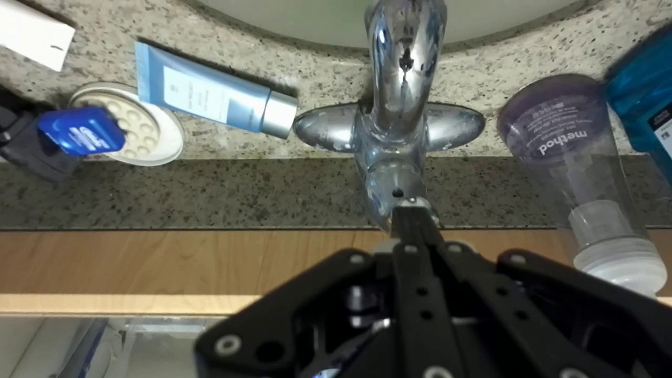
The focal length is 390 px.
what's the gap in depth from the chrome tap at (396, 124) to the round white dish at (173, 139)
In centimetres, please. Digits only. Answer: 10.9
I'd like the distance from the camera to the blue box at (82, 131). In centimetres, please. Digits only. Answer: 29.7
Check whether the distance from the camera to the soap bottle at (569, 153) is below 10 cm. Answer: no
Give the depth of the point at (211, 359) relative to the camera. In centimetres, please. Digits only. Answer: 8.0
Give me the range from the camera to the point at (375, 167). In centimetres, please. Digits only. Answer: 27.4
